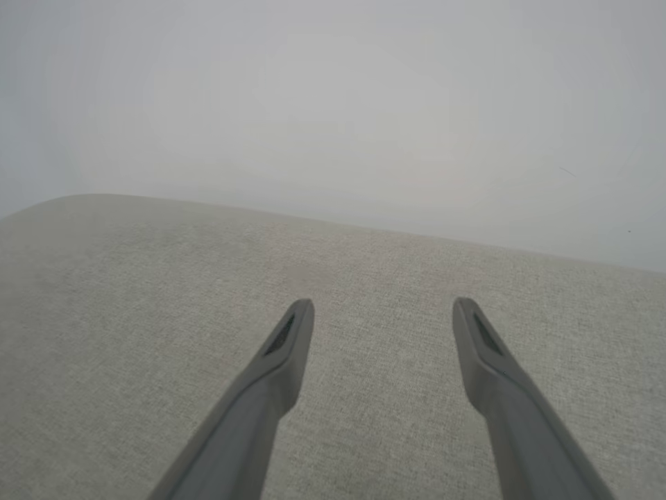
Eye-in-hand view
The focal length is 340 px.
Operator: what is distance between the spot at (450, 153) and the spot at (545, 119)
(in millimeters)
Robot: Straight line: 108 millimeters.
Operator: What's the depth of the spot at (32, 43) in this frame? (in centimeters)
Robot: The spot at (32, 43) sits about 60 centimeters away.
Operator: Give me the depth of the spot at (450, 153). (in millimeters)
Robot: Around 404 millimeters.
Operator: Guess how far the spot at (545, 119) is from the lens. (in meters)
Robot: I'd estimate 0.34 meters.
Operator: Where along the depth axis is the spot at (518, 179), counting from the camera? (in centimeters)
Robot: Close to 39 centimeters.
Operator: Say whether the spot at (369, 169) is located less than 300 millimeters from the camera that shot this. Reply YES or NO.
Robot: NO
